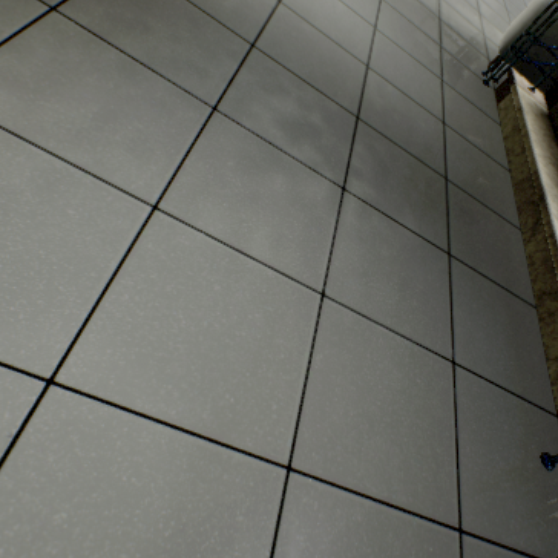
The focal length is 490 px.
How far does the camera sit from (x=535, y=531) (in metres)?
1.30

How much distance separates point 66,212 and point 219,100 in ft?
2.33

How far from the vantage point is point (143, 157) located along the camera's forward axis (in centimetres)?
136

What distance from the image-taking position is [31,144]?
48.0 inches

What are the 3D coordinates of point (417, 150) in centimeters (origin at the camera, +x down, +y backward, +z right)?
(-59, -217, 64)

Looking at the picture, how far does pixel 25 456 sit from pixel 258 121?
3.96ft

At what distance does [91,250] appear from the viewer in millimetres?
1144

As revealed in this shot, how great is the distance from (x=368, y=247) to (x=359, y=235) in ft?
0.17

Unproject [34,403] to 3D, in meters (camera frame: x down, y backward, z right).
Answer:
(0.22, -0.93, -0.42)

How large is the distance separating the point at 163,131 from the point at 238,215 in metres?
0.32

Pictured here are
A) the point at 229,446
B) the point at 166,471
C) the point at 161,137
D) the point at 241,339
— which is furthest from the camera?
the point at 161,137

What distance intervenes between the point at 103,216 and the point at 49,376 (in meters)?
0.40

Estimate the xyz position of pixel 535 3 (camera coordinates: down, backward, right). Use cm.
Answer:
(-188, -310, 175)

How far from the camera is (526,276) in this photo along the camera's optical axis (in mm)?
2058

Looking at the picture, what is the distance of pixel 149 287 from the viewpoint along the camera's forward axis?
1.16 metres

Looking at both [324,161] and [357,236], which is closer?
[357,236]

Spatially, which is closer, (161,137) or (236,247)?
(236,247)

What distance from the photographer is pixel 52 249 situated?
111 cm

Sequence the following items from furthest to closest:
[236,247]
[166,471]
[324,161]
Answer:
[324,161]
[236,247]
[166,471]

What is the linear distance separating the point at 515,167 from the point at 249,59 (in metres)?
1.61

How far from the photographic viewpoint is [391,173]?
195 cm

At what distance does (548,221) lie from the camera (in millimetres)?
2089

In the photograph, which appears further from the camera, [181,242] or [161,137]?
[161,137]
